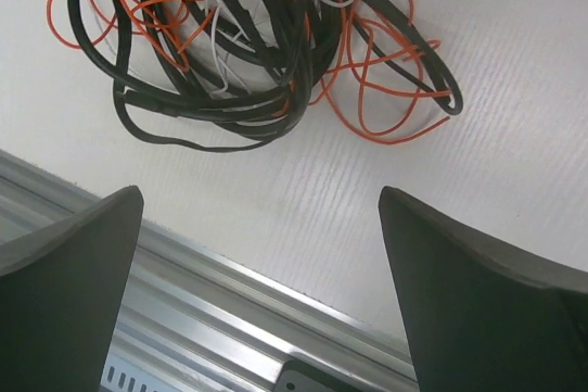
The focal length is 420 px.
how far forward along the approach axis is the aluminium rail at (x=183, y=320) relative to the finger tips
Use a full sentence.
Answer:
To be level with the aluminium rail at (x=183, y=320), the gripper must still advance 2 centimetres.
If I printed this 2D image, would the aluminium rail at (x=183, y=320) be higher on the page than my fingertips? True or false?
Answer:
False.
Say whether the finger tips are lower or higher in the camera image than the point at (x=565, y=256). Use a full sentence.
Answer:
In the camera image, the finger tips appear higher than the point at (x=565, y=256).
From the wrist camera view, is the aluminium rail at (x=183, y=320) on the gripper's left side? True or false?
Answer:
true
